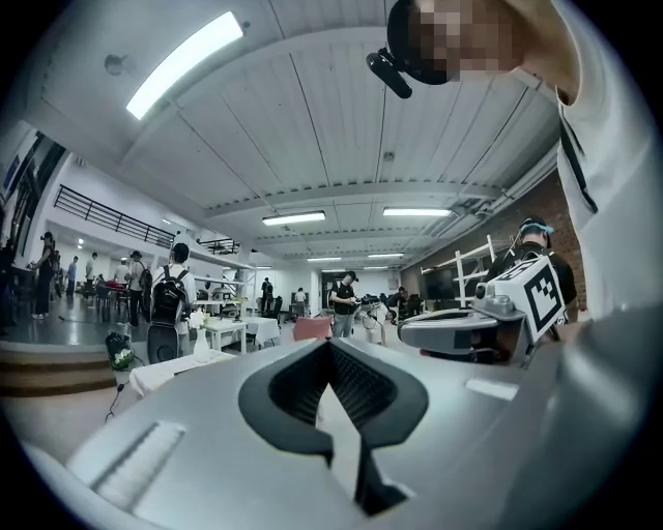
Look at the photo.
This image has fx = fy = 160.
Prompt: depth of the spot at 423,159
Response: ~157.8 cm

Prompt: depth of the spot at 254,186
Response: ~210.3 cm

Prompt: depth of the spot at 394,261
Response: ~420.4 cm

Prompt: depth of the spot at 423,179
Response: ~190.2 cm

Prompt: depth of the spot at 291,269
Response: ~434.4 cm

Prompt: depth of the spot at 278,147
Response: ~150.2 cm

